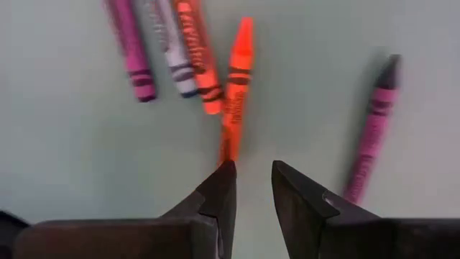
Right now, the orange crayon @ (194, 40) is 3 inches from the gripper tips.
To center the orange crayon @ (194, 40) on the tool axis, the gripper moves 1 inch to the left and 2 inches up.
